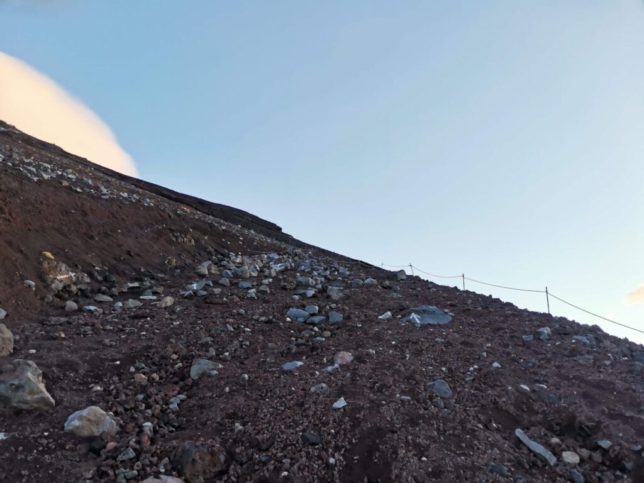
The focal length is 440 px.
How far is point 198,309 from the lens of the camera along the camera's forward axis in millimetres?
8125

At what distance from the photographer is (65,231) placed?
9.50 meters

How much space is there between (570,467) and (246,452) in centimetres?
299

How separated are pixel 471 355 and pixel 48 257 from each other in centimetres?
752

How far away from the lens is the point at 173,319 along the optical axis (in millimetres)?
7367

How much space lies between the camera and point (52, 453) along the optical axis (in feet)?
12.3

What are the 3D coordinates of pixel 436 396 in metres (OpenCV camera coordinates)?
(1.30, 1.76, 4.96)

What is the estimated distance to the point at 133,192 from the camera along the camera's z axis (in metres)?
17.9

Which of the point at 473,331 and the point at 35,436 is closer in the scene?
the point at 35,436

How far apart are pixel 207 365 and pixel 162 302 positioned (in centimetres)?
290

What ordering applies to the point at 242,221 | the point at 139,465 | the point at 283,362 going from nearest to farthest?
1. the point at 139,465
2. the point at 283,362
3. the point at 242,221

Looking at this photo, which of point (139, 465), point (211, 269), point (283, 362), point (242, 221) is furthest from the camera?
point (242, 221)

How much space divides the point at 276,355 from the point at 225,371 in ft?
2.88

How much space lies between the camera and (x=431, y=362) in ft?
19.4

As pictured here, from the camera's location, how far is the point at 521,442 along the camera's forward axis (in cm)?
431

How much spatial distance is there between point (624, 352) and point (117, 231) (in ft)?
35.8

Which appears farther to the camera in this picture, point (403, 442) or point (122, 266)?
point (122, 266)

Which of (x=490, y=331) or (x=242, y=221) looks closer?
(x=490, y=331)

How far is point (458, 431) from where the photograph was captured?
4.31 metres

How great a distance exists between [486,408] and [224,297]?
576 cm

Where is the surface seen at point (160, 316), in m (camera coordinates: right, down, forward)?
(-2.78, 1.28, 7.50)

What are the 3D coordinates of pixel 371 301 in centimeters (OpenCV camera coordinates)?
(108, 130, 947)

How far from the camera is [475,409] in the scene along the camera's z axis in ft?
15.6
